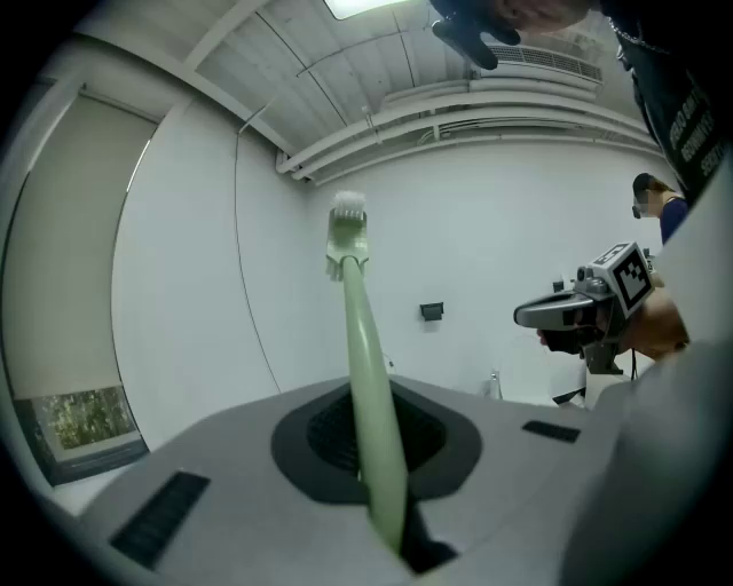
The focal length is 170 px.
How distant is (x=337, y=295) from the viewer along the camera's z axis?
1.635 m

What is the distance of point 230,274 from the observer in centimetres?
90.1

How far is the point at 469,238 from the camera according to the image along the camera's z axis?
4.249ft

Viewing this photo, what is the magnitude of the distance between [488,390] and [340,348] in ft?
4.670

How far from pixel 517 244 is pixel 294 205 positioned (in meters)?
2.084

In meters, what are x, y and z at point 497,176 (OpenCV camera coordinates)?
(1.176, -1.075, 1.184)

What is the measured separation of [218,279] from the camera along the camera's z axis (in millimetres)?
818

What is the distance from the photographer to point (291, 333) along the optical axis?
4.363 feet

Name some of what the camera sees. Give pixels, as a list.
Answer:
- handle (373, 401)

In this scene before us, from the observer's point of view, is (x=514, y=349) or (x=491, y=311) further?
(x=491, y=311)

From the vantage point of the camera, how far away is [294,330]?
1.377 m

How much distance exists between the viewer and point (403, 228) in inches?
57.16

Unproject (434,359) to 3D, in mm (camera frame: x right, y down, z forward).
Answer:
(566, 574, 1388)

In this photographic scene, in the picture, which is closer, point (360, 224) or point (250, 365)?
point (360, 224)

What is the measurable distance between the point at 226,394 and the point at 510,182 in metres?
2.666

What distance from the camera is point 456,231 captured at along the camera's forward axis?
4.346 feet

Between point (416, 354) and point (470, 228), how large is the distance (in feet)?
3.872

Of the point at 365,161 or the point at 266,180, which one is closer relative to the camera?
the point at 266,180
